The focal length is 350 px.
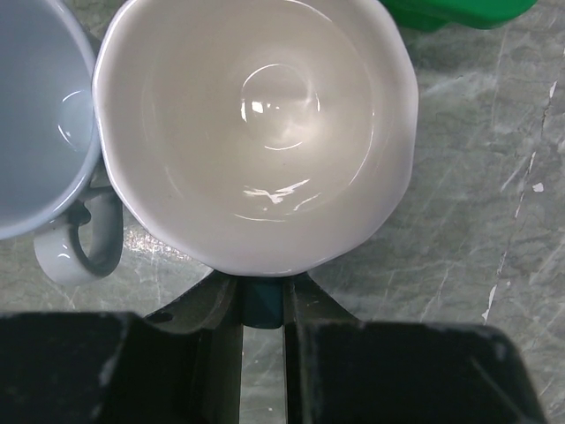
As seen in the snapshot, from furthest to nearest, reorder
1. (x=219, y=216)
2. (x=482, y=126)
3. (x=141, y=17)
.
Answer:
(x=482, y=126) > (x=219, y=216) > (x=141, y=17)

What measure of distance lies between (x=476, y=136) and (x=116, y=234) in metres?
0.201

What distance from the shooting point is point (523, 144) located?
202 mm

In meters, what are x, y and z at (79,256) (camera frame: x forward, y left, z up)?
(0.122, 0.072, -0.015)

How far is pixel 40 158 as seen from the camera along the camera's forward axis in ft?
0.502

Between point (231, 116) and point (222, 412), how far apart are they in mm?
83

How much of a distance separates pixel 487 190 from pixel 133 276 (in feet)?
0.724

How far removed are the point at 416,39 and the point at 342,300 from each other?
15.8 cm

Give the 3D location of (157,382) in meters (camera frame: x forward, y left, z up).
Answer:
(0.046, 0.017, -0.023)

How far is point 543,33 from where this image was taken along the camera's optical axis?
19.3 centimetres

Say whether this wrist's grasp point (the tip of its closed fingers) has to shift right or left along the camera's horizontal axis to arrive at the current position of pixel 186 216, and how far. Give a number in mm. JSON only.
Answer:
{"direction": "left", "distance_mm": 22}

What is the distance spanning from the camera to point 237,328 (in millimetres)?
96

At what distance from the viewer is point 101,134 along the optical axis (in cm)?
9.0

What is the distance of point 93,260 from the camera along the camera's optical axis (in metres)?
0.133

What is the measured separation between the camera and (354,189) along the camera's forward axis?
0.329ft

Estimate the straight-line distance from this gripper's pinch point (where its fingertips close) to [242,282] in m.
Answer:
0.040

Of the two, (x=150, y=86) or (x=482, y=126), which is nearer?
(x=150, y=86)

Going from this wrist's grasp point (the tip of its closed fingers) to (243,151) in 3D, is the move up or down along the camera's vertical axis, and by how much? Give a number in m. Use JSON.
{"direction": "up", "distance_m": 0.038}

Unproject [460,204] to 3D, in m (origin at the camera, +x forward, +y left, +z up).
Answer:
(0.207, -0.108, 0.006)

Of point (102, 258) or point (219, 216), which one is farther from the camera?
point (102, 258)

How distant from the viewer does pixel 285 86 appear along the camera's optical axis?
0.358 ft

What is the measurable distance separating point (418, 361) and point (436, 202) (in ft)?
0.636

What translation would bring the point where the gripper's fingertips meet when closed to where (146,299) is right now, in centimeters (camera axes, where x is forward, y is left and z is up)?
(6.3, 7.7, -3.5)

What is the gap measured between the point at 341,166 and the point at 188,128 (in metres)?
0.047

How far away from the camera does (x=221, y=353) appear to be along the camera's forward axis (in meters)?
0.073

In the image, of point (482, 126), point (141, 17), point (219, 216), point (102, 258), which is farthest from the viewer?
point (482, 126)

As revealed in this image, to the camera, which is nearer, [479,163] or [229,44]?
[229,44]
